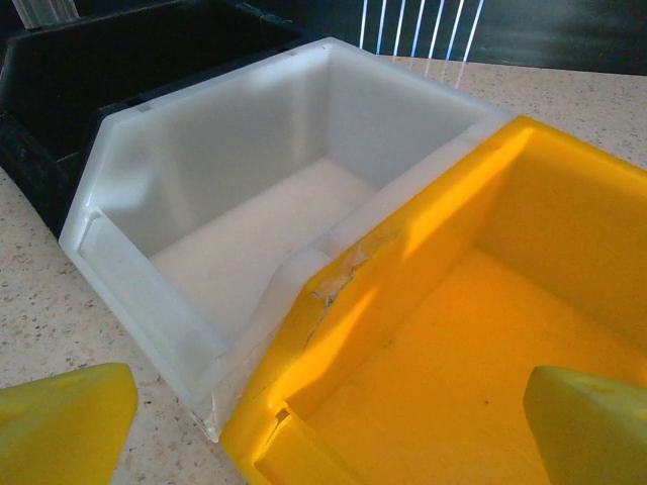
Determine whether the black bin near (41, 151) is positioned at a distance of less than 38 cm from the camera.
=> Yes.
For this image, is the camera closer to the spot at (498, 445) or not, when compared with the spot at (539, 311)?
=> Yes.
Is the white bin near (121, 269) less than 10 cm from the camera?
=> No.
